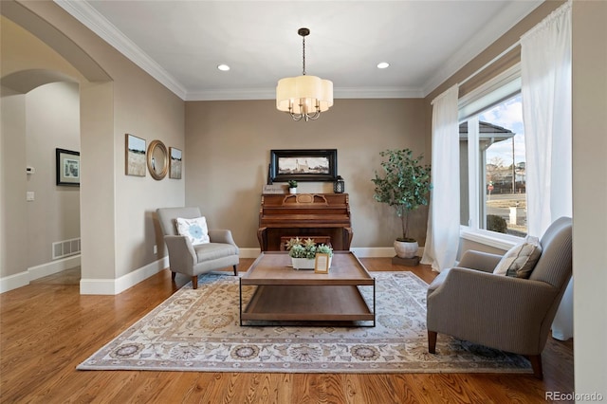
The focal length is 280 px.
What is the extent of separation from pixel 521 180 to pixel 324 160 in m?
2.65

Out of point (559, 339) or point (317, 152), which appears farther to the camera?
point (317, 152)

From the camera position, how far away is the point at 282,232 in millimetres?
4582

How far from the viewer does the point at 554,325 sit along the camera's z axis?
2.05 meters

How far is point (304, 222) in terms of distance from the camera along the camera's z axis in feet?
13.8

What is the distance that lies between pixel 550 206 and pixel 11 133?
5474 mm

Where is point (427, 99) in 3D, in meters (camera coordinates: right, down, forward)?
(1.99, -1.66, 4.56)

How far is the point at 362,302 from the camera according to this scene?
8.09 ft

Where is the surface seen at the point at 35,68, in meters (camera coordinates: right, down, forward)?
(-2.84, -1.41, 3.01)

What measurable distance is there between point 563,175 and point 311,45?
8.74 ft

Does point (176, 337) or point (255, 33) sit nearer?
point (176, 337)

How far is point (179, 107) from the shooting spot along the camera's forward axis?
4613mm

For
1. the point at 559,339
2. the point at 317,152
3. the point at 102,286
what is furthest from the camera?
the point at 317,152

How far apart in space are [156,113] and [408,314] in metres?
3.94

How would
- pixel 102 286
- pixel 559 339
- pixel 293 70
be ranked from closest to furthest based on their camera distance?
pixel 559 339 → pixel 102 286 → pixel 293 70

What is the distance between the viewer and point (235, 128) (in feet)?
15.6

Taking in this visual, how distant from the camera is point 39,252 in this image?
3.69m

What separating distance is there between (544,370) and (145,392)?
7.54ft

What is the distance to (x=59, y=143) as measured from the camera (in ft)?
13.2

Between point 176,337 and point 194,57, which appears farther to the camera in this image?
point 194,57

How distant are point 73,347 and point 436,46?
4.45m

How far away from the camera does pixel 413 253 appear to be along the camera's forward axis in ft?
13.9

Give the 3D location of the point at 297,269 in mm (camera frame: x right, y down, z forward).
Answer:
(-54, 596, 2494)
